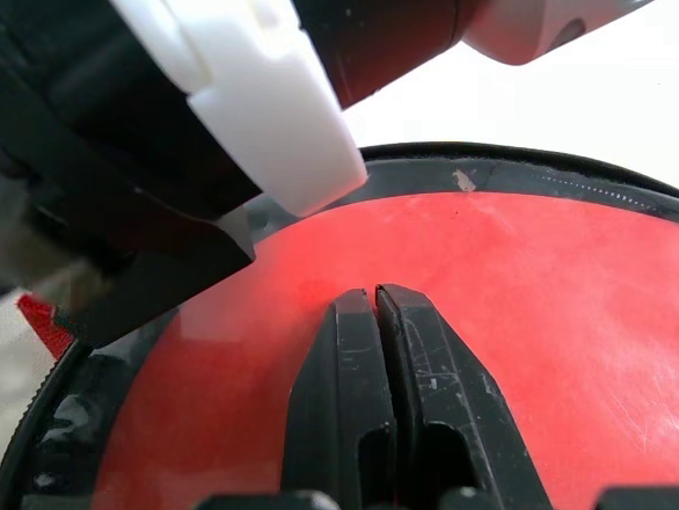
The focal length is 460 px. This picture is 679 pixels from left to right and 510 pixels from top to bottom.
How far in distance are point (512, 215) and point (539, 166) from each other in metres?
0.021

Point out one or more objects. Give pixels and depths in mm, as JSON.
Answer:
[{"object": "case", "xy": [561, 307], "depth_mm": 108}]

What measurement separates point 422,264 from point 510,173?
0.039 metres

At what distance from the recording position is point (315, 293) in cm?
11.0

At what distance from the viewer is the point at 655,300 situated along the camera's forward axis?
110mm

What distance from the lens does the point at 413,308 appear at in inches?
3.43

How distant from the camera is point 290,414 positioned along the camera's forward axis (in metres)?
0.064

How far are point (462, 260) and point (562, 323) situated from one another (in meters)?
0.027

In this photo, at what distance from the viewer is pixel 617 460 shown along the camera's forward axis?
9.3 cm

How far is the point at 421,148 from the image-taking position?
5.15 inches

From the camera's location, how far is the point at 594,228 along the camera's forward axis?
0.120 m

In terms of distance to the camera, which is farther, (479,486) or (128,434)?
(128,434)

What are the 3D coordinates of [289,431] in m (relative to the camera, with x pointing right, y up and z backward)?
(-0.007, -0.024, -0.062)

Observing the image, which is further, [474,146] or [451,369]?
[474,146]

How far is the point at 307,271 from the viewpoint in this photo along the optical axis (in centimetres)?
11.2

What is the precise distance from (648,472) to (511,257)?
2.05 inches

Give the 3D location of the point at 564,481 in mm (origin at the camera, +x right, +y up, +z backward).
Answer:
(45, -45, -91)

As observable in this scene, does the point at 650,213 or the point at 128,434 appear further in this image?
the point at 650,213
